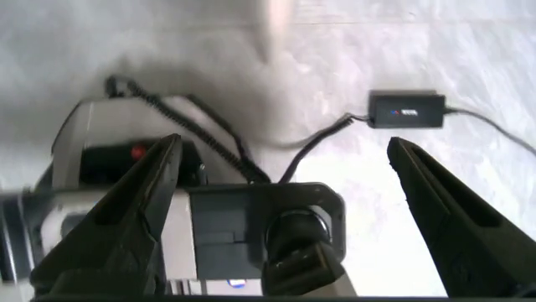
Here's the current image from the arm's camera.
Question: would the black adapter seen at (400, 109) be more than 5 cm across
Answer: yes

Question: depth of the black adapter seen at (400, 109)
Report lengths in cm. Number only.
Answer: 81.1

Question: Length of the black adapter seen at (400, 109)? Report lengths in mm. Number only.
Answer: 223

